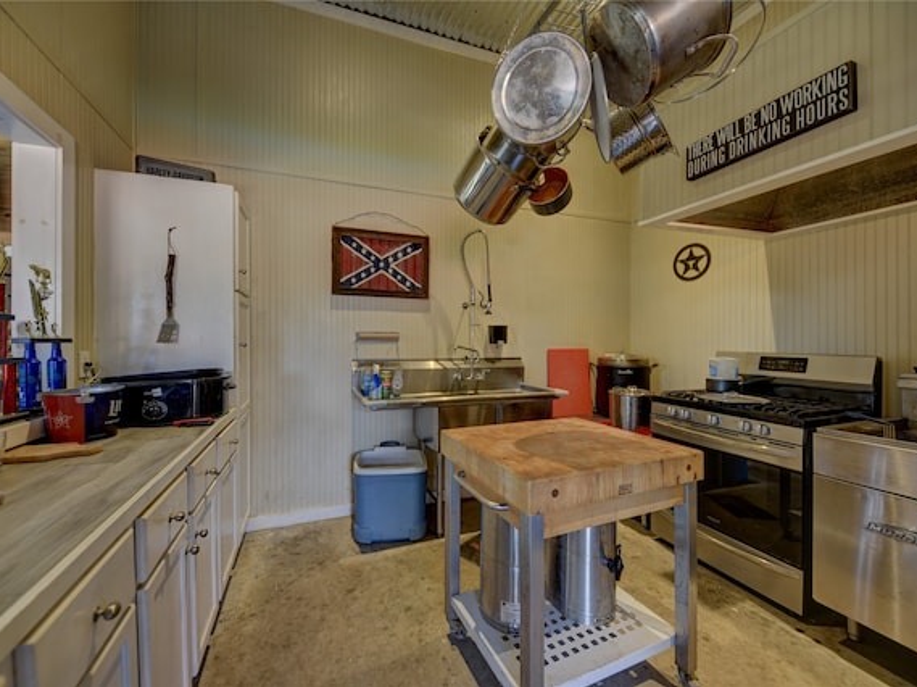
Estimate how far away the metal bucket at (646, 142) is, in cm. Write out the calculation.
Edge pixels: (609, 161), (669, 133)
Actual size ≈ 24.9 cm
Size in pixels = √((669 − 609)² + (161 − 133)²) = 66 px
Focal length ≈ 370 px
Depth = focal length × actual size / size in pixels = 370 × 24.9 / 66 = 139.6 cm
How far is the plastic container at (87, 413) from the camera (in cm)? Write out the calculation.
Edge pixels: (43, 413), (120, 413)
Actual size ≈ 26.5 cm
Size in pixels = 120 − 43 = 77 px
Depth = focal length × actual size / size in pixels = 370 × 26.5 / 77 = 127.3 cm
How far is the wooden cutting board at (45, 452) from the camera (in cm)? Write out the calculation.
Edge pixels: (2, 456), (102, 447)
Actual size ≈ 31.0 cm
Size in pixels = √((102 − 2)² + (456 − 447)²) = 100 px
Depth = focal length × actual size / size in pixels = 370 × 31.0 / 100 = 114.7 cm
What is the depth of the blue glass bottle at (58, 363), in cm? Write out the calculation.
Edge pixels: (56, 342), (56, 390)
Actual size ≈ 18.4 cm
Size in pixels = 390 − 342 = 48 px
Depth = focal length × actual size / size in pixels = 370 × 18.4 / 48 = 141.8 cm
